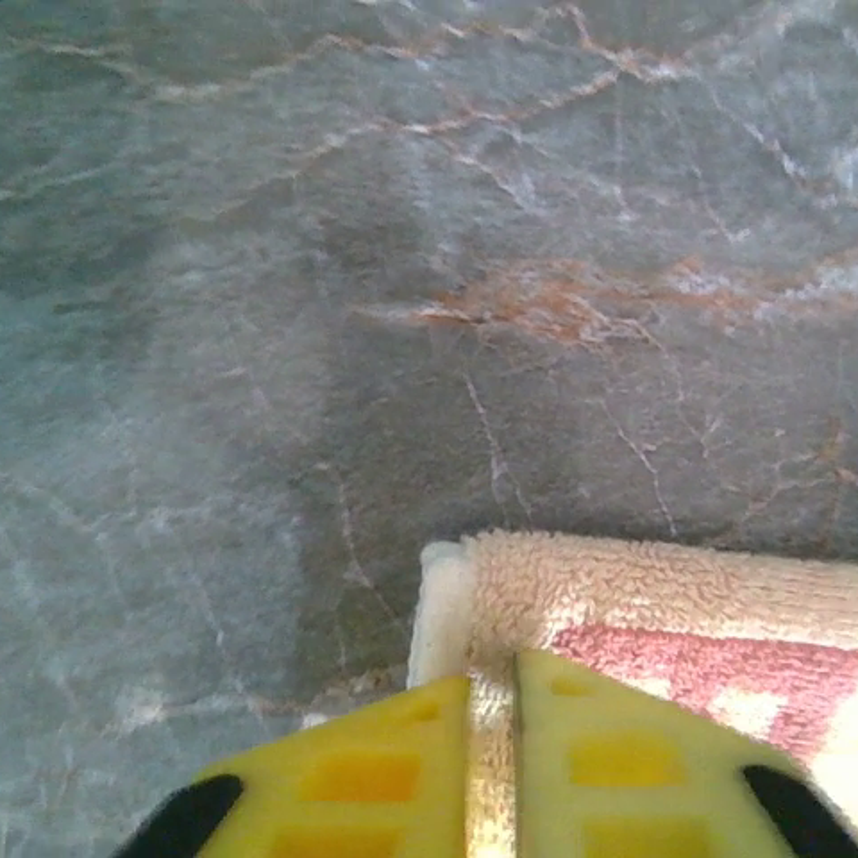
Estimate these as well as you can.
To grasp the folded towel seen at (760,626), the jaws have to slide right.
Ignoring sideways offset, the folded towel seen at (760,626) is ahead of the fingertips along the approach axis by 0.008 m.
